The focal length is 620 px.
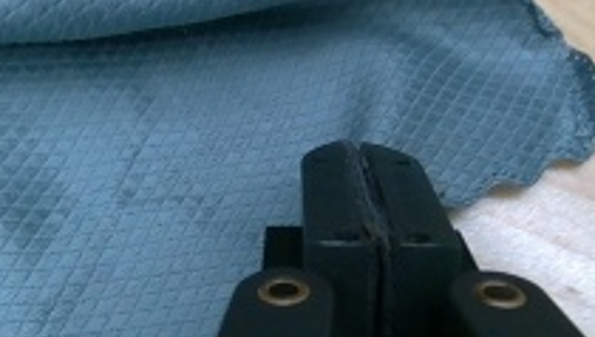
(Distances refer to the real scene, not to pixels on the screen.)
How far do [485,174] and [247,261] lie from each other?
0.137ft

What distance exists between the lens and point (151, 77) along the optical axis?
10.8 cm

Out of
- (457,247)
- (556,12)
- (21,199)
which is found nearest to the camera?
(457,247)

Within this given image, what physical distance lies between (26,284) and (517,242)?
88 millimetres

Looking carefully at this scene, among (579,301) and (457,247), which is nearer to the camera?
(457,247)

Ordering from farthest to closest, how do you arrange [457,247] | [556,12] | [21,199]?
[556,12] > [21,199] > [457,247]

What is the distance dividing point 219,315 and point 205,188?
0.067 feet

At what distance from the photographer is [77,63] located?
0.358 feet

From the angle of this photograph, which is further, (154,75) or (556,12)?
(556,12)

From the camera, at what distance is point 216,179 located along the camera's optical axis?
10.1 centimetres

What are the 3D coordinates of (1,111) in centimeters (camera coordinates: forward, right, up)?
(10.5, -5.0, 1.0)

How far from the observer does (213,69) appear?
0.109 m

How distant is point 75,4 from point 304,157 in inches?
2.25

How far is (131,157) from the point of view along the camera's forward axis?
10.2 cm

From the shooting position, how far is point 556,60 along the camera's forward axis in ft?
0.365

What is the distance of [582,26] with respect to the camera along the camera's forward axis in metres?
0.134

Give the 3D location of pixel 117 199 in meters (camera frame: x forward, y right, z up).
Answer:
(0.100, -0.029, -0.005)

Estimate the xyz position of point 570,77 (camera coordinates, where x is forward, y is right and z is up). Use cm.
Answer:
(11.1, 5.0, 1.7)

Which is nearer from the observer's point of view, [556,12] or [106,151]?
[106,151]

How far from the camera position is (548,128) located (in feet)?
0.353

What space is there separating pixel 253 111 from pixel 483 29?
44 mm

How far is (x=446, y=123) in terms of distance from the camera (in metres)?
0.103
